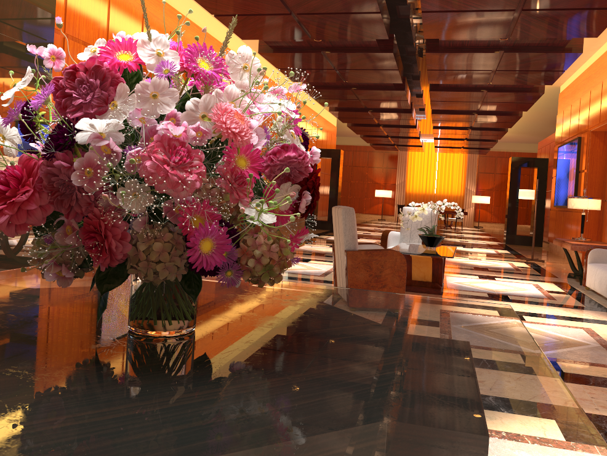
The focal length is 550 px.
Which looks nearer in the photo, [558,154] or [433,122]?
[558,154]

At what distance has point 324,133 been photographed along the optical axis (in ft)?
63.9

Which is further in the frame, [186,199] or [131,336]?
[131,336]

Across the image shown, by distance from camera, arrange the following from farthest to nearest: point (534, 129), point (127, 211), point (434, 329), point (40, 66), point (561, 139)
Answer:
point (534, 129) > point (561, 139) > point (40, 66) > point (434, 329) > point (127, 211)

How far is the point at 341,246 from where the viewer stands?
16.8ft

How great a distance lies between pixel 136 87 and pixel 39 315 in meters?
0.60

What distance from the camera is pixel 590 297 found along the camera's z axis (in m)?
6.84

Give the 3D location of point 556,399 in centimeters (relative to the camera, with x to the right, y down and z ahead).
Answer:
(42, 28, 91)

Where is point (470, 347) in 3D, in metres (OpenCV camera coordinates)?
(0.36, 0.26, 1.20)

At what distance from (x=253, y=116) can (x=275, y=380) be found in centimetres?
58

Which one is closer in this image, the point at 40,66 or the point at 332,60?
the point at 40,66

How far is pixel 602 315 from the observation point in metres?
5.66

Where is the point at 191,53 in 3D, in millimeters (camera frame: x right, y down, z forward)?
(-198, -308, 953)

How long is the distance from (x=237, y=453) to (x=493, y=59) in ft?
28.1

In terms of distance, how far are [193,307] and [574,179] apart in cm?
1165

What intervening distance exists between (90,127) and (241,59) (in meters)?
0.30

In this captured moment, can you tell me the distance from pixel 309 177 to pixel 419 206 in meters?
27.0

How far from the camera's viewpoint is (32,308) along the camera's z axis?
1.29 meters

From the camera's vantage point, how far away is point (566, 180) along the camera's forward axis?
1195 cm

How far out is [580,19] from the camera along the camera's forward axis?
20.4ft

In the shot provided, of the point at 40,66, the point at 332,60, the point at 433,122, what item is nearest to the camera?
the point at 40,66

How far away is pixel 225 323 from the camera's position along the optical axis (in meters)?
1.26

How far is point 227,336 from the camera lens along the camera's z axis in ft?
3.79
